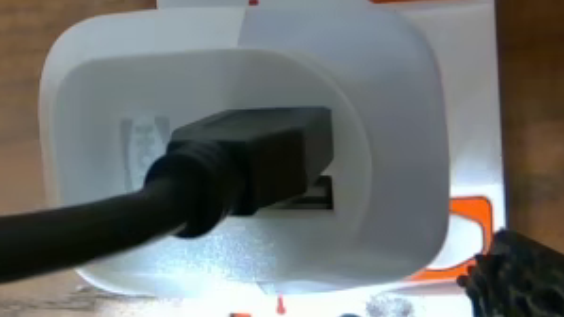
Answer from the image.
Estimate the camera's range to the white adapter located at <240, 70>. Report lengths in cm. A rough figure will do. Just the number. 9
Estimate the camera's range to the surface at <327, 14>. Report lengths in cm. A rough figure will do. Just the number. 10
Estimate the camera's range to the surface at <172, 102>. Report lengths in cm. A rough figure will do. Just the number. 9
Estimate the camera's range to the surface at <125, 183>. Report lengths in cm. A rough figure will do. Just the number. 10
